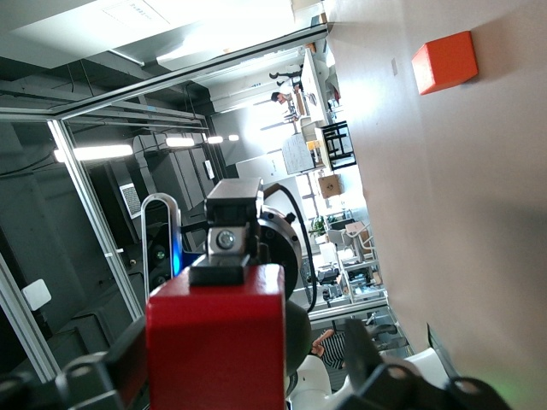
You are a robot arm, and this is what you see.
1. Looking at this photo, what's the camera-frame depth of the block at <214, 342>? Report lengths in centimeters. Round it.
Approximately 12 cm.
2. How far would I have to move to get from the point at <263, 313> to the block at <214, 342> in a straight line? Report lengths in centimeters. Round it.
Approximately 2 cm.
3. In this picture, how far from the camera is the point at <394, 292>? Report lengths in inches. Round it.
Approximately 48 in.
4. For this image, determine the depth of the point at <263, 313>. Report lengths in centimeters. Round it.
Approximately 12 cm.
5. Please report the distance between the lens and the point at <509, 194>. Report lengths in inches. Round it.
Approximately 14 in.
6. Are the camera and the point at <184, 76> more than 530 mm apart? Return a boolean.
True
